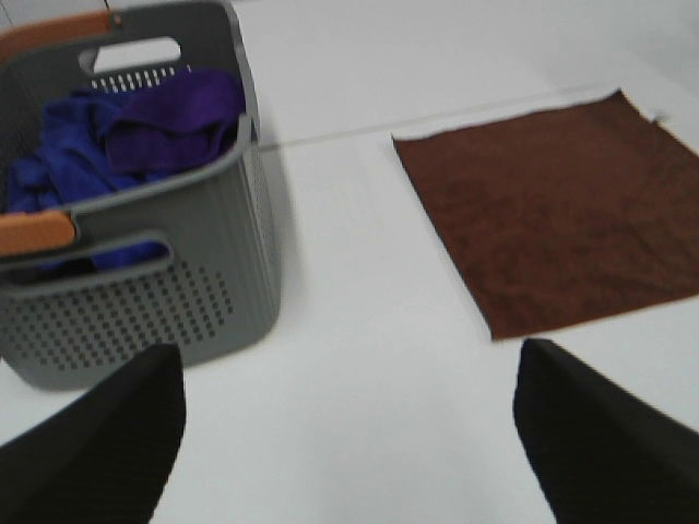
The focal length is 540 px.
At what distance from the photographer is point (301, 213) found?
63.6 cm

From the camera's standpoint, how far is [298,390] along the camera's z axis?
0.46 meters

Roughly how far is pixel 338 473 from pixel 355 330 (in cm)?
13.3

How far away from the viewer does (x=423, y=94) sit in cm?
82.9

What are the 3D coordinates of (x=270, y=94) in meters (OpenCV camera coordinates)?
(-0.126, -0.235, 0.881)

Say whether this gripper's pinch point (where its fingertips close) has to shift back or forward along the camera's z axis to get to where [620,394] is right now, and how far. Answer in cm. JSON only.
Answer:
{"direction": "back", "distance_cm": 2.9}

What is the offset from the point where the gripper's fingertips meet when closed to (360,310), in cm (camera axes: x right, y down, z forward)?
(1.3, 3.8, 39.6)

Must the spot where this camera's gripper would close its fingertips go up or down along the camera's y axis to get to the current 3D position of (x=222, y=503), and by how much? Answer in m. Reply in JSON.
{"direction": "down", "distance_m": 0.161}

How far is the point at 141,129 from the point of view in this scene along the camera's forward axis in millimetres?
560

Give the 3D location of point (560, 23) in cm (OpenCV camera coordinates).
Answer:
(38.3, -38.6, 97.6)

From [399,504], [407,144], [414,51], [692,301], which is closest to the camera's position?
[399,504]

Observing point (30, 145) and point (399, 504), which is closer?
point (399, 504)

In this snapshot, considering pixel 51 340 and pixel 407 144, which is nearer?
pixel 51 340

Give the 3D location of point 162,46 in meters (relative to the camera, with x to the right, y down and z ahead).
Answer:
(-0.366, -0.379, 1.073)

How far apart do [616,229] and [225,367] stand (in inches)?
16.24

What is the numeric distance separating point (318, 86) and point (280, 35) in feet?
0.84

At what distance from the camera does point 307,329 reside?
19.96 inches

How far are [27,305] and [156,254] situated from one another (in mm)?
100

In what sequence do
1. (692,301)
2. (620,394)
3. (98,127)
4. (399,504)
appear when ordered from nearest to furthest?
(620,394), (399,504), (692,301), (98,127)

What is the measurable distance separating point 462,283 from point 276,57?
64.5 centimetres

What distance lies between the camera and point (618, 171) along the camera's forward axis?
63.1cm

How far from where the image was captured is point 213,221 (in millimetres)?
392

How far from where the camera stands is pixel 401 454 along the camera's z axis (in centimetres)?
40.9

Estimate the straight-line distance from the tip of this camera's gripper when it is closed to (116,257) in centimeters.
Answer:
32.0

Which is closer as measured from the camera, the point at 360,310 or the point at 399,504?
the point at 399,504

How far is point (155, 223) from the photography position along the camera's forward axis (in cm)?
37.6

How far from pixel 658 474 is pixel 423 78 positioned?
853 mm
